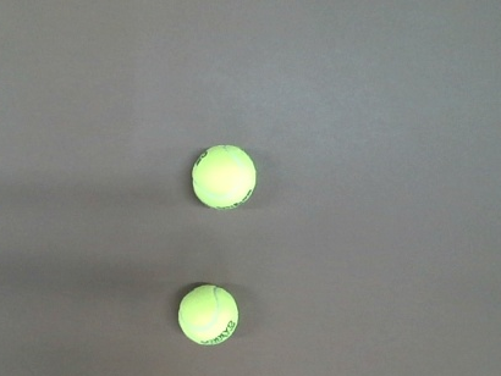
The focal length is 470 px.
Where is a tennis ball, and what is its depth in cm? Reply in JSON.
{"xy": [224, 170], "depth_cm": 47.8}
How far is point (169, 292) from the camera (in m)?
0.56
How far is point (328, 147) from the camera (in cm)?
52.3
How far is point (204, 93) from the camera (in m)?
0.51
